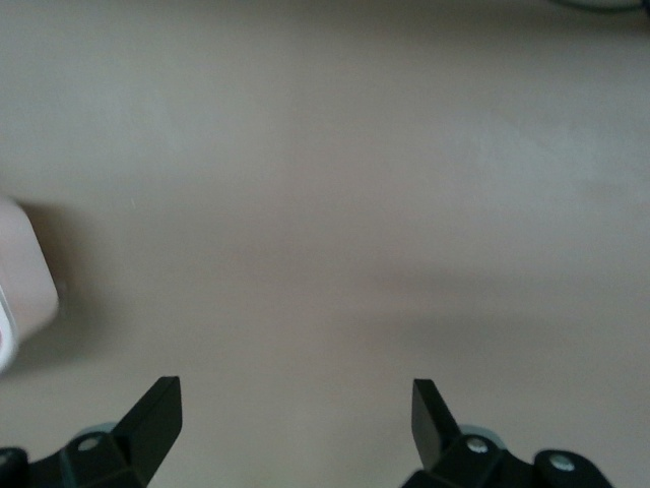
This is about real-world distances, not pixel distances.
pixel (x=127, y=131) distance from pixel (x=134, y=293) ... 24 cm
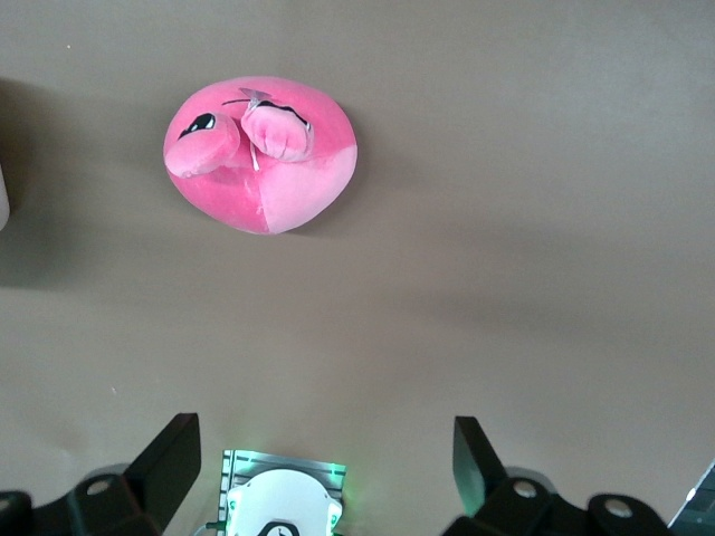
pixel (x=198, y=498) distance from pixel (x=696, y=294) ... 82 cm
